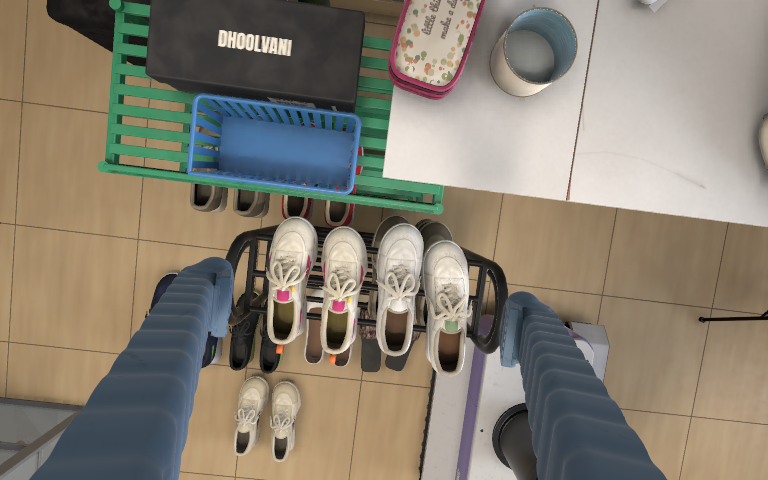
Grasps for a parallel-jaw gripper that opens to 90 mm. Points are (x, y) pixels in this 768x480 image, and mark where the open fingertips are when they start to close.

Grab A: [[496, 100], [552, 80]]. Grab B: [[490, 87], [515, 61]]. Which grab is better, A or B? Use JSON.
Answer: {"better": "B", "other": "blocked"}

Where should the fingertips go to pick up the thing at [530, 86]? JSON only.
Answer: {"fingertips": [[492, 90], [519, 68]]}

